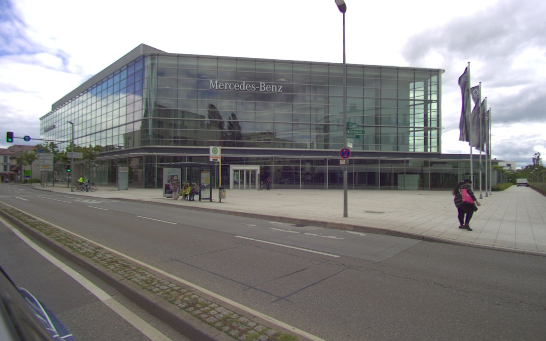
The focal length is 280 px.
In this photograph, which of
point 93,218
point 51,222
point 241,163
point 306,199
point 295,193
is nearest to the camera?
point 51,222

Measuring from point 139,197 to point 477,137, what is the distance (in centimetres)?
2549

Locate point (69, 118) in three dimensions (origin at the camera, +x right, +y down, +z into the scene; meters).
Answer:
(-23.02, -5.75, 32.83)

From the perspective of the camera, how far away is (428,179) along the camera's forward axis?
48.7 m

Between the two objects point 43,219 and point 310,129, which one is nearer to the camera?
point 43,219

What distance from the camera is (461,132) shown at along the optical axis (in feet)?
61.6

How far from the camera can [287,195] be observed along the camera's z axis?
863 inches

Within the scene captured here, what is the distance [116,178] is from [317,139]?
28893 mm

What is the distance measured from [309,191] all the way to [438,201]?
12182 mm

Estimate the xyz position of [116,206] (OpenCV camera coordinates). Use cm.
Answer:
(-705, 165, 1311)

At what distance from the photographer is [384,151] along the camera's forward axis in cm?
3806

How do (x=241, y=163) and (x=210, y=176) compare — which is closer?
(x=210, y=176)

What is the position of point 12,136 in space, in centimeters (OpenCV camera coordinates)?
(-2603, -324, 2881)

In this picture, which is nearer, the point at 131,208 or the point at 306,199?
the point at 131,208

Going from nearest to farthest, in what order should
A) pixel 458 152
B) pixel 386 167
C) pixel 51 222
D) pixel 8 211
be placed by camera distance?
pixel 51 222 < pixel 8 211 < pixel 458 152 < pixel 386 167

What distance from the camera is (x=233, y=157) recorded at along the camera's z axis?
117 feet

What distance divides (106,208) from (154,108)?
26116 mm

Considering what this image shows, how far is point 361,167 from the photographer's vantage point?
58864mm

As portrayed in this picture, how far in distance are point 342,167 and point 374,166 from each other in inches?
261

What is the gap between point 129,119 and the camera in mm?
37921

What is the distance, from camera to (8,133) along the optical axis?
28606mm

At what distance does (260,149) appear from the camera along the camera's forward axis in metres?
36.2

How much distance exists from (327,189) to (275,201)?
591 inches
